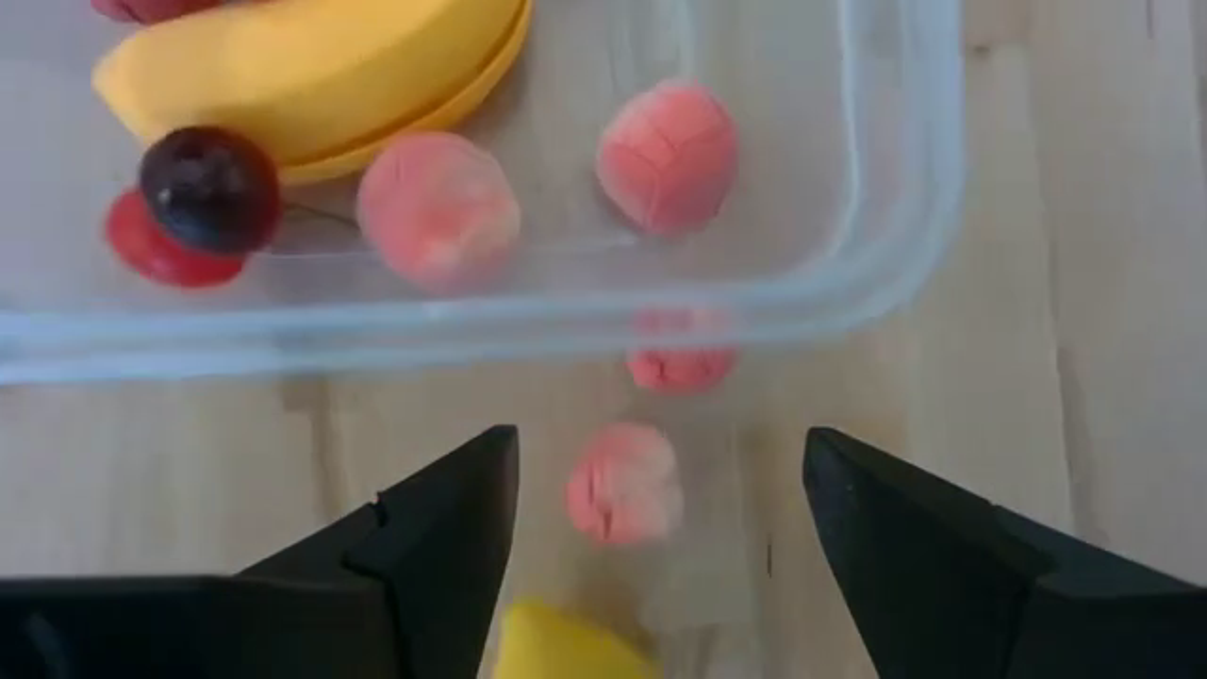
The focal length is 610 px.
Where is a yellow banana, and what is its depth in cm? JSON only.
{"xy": [323, 76], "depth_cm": 11.1}
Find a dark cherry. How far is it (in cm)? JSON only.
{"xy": [208, 185], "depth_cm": 10.8}
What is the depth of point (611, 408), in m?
0.14
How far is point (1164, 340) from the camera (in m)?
0.15
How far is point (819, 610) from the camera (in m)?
0.15
